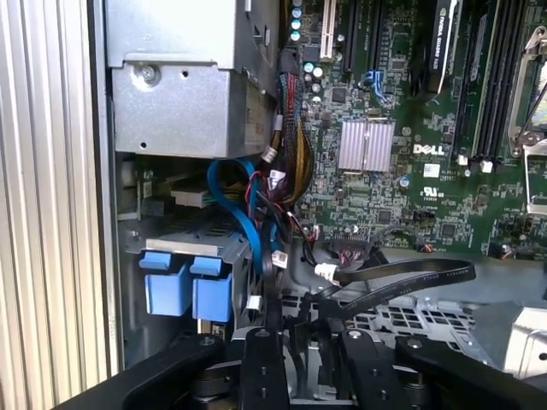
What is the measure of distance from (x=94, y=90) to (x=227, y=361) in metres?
0.146

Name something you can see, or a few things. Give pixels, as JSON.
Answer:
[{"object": "black disk wire", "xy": [412, 281]}]

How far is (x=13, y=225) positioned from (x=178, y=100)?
348 mm

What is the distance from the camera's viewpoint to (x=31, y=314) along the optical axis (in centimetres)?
41.1

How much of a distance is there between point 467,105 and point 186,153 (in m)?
0.228

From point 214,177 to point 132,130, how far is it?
83 millimetres

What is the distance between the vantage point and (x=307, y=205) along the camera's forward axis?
0.313 metres

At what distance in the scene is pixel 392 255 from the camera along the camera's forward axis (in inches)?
12.80

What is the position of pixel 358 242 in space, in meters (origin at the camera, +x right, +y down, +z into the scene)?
(0.079, 0.031, 0.315)

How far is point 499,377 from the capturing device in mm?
87

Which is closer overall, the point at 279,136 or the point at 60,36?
the point at 279,136

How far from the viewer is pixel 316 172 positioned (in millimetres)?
309

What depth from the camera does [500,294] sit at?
12.68 inches

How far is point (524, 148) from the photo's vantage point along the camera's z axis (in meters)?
0.272

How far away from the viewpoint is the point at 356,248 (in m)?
0.315

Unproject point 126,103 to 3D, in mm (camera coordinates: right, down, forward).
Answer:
(-77, -54, 174)

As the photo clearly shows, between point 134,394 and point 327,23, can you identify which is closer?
point 134,394

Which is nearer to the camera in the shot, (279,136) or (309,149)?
(309,149)
